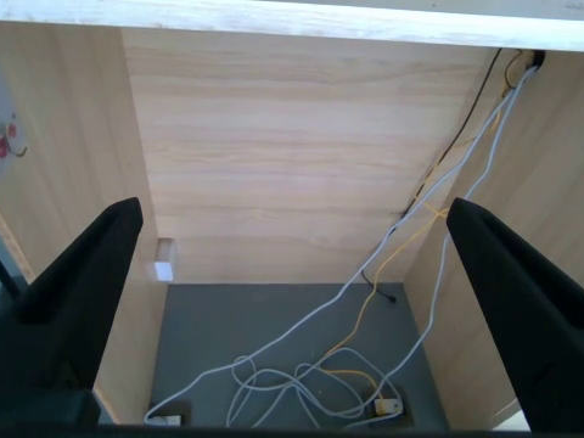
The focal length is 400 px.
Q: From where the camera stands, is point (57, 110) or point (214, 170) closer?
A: That would be point (57, 110).
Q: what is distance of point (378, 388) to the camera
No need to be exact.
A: Close to 105cm.
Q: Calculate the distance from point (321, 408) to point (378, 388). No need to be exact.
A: 16cm
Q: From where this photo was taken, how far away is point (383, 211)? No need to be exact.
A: Looks like 105cm.
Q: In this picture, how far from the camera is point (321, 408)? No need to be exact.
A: Around 100cm.
